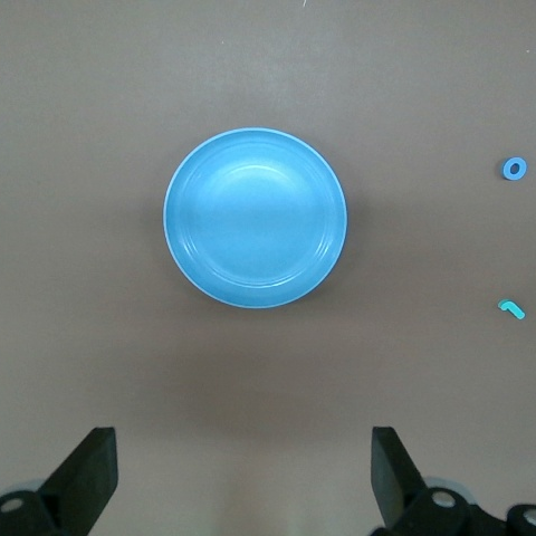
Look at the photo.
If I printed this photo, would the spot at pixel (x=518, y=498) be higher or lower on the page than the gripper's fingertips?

lower

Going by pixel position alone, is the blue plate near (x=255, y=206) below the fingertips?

no

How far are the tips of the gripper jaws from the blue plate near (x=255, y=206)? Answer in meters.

0.347 meters

